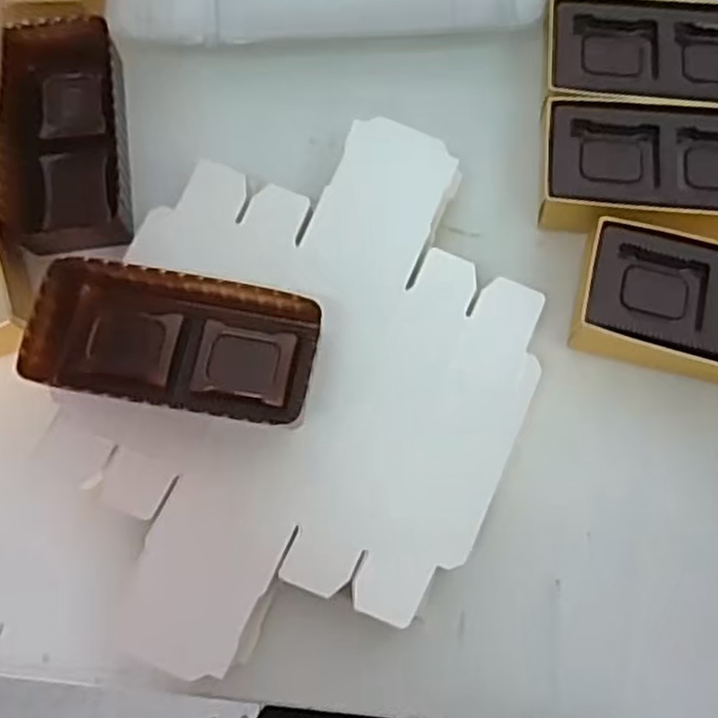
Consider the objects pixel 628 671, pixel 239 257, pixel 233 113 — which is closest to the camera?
pixel 628 671

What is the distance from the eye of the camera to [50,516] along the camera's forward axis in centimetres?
32.9

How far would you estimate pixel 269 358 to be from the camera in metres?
0.323

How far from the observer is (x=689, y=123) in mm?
343

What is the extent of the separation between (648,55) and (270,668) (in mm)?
337

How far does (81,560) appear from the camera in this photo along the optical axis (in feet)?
1.060

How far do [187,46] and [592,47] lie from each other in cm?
19.9

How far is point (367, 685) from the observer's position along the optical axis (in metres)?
0.309

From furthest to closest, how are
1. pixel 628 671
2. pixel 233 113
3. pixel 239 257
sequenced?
pixel 233 113 → pixel 239 257 → pixel 628 671

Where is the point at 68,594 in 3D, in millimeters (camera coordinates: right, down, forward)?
(-121, 100, 324)

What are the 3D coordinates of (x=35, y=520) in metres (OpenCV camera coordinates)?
(-0.136, 0.069, 0.331)

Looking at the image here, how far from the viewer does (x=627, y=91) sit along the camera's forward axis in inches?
13.92

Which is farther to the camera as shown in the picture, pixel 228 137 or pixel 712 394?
pixel 228 137

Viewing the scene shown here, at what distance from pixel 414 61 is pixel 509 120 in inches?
2.30

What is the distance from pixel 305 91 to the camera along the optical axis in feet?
1.260

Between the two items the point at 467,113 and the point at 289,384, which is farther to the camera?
the point at 467,113

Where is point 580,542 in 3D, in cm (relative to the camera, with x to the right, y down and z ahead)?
(9.9, 8.2, 31.7)

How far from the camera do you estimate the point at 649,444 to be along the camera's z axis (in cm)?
32.7

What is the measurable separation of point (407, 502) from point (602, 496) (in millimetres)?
91

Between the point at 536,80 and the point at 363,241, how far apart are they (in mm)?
121

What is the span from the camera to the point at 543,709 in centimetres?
29.8

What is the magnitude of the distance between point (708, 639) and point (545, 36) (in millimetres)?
292

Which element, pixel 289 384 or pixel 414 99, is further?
pixel 414 99
